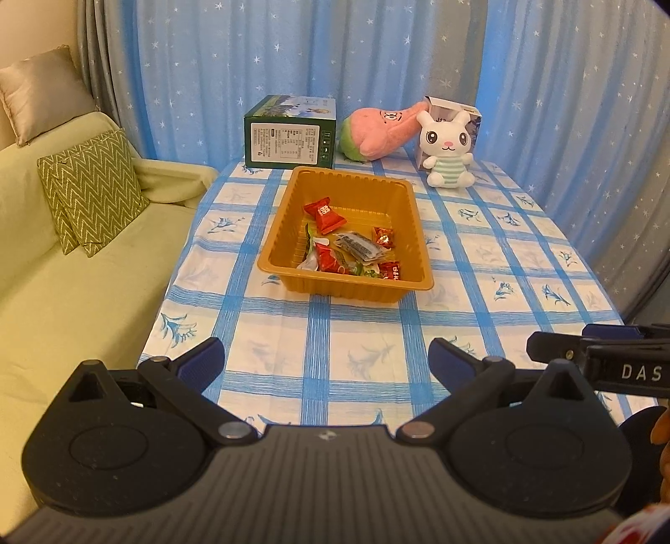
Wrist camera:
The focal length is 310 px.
**How far away does the orange tray at 274,255 sit from the point where this was shot?**
Around 15.6 inches.

**what's the real distance pixel 290,361 to pixel 559,307**
Around 17.9 inches.

**Say the depth of the red wrapper at 324,213.**
Around 20.4 inches.

**Which of the green box at 289,133 or pixel 559,307 is the shorter distance from the camera?**
Pixel 559,307.

**Guess how far pixel 407,196 is from the lens.**
Around 20.4 inches.

**does the camera sit more than 30 inches from pixel 290,361
Yes or no?**
No.

